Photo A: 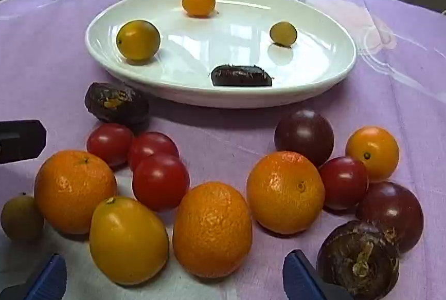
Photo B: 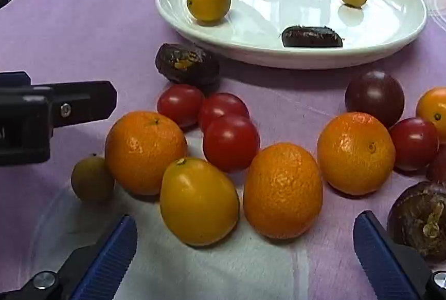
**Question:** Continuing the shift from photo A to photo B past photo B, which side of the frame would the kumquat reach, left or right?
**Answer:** Right

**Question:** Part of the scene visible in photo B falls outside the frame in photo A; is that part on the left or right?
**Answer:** Left

